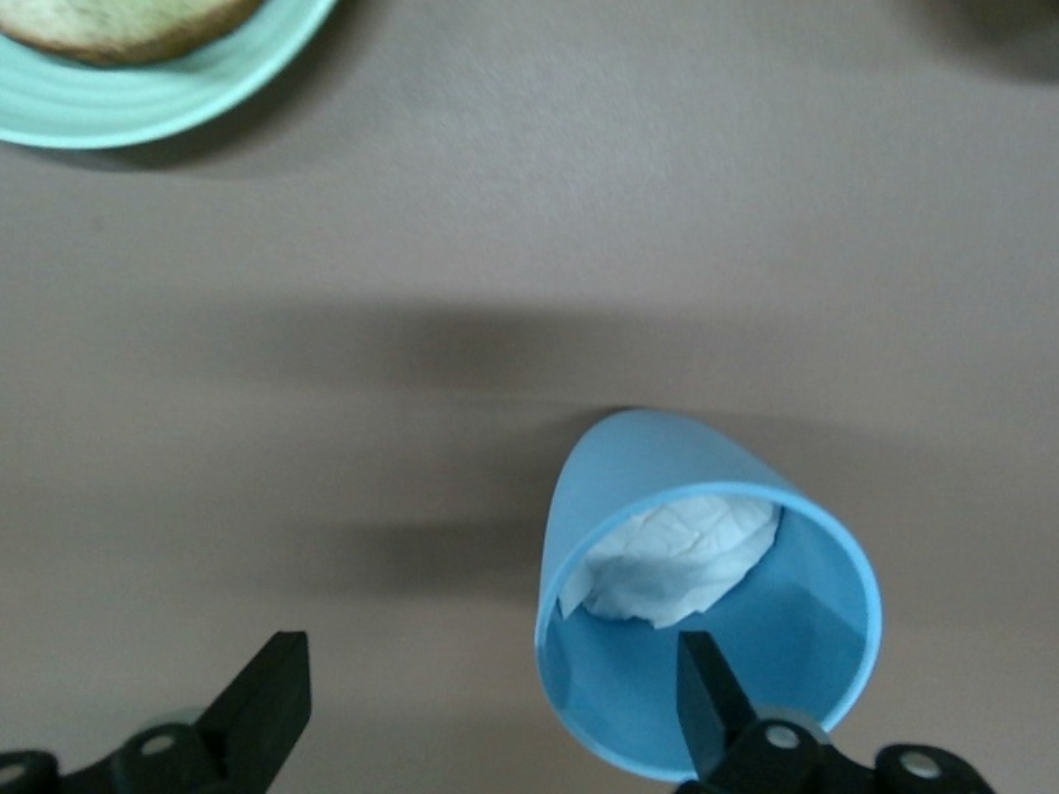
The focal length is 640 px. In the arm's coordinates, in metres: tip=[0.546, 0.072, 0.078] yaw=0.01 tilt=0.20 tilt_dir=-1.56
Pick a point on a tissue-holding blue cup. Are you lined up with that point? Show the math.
Tissue-holding blue cup: pixel (796, 629)
Spot straight below the gripper: (507, 504)
Offset right in the image ≈ 0.084 m
Offset up in the image ≈ -0.006 m
Image right, in the arm's axes = (cos(yaw), sin(yaw)) = (cos(0.01), sin(0.01)) = (1.000, 0.010)
Image up, in the arm's axes = (-sin(yaw), cos(yaw)) = (-0.010, 1.000)
Move = offset right · image right + offset up · image up = 0.084 · (1.000, 0.010) + (-0.006) · (-0.010, 1.000) = (0.084, -0.005) m
Target = tip + move = (0.546, 0.072) + (0.084, -0.005) = (0.630, 0.067) m
Distance to move = √(0.084² + (-0.005)²) = 0.084 m
Lined up (within 0.02 m)? 0.084 ≥ 0.02, so no
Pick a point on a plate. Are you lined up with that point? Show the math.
Plate: pixel (60, 103)
Spot straight below the gripper: (507, 504)
Offset right in the image ≈ -0.132 m
Offset up in the image ≈ 0.143 m
Image right, in the arm's axes = (cos(yaw), sin(yaw)) = (cos(0.01), sin(0.01)) = (1.000, 0.010)
Image up, in the arm's axes = (-sin(yaw), cos(yaw)) = (-0.010, 1.000)
Move = offset right · image right + offset up · image up = -0.132 · (1.000, 0.010) + 0.143 · (-0.010, 1.000) = (-0.133, 0.142) m
Target = tip + move = (0.546, 0.072) + (-0.133, 0.142) = (0.413, 0.214) m
Distance to move = √((-0.133)² + 0.142²) = 0.195 m
Lined up (within 0.02 m)? 0.195 ≥ 0.02, so no
